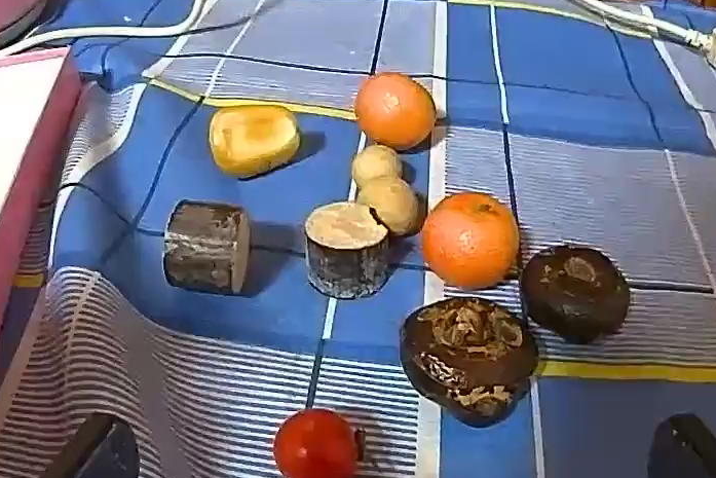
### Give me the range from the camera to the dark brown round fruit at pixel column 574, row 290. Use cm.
23.1

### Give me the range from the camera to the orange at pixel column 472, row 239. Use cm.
24.0

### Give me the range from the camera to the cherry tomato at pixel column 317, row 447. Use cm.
17.7

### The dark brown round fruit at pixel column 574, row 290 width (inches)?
1.7

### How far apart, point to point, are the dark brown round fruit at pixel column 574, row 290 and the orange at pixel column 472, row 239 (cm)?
4.4

